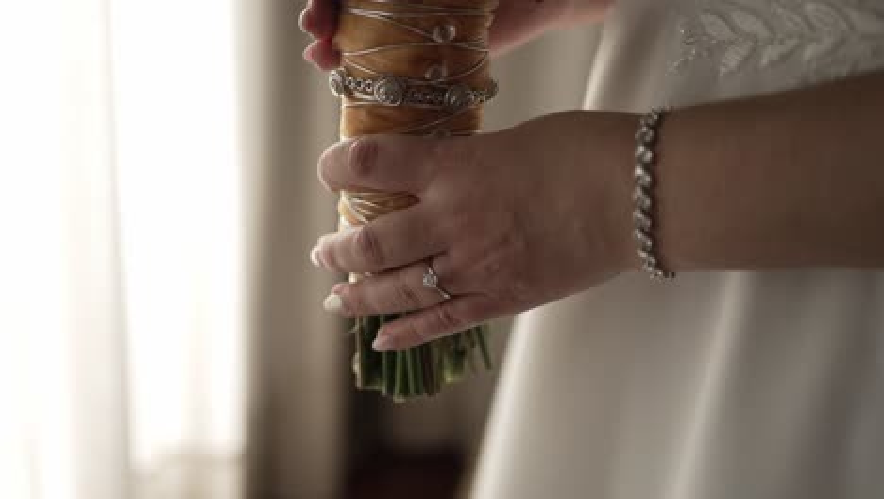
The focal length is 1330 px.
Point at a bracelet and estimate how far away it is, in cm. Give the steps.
Location: (646, 191)
Endpoints: (646, 114), (652, 278)
Size in pixels = √((652 − 646)² + (278 − 114)²) = 164 px
Physical size ≈ 5.9 cm
Depth = focal length × physical size / size in pixels = 1330 × 5.9 / 164 = 47.8 cm
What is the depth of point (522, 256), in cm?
51.2
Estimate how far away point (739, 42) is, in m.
0.510
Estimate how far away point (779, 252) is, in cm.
46.5
